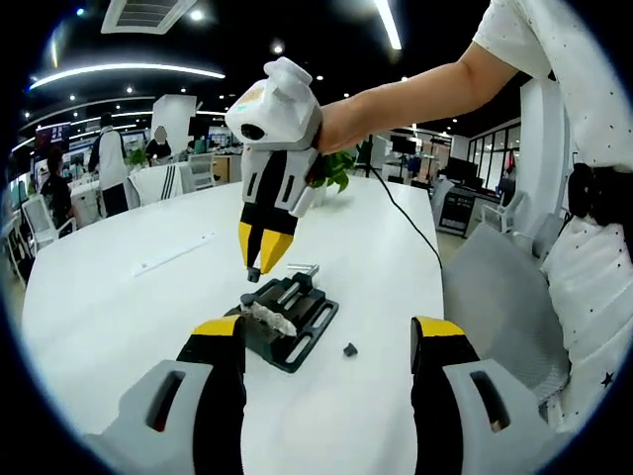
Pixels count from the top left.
**Find the distance between the vise at [306, 331] and the camera. Use centimetres.**
27.2

**Calculate the distance from the vise at [306, 331] to point [160, 282]. Use centimetres.**
30.9

**How far into the scene is point [160, 282], counting from the camera? Use centimetres.**
31.7

**I'd like to know the distance between point [403, 76] and point [227, 248]. Use centimetres.**
450.3

**How far does the camera sit from point [421, 158]? Use centimetres.**
483.7

**How far apart, point to point, are point [169, 270] and point [421, 158]? Use centimetres.**
567.6

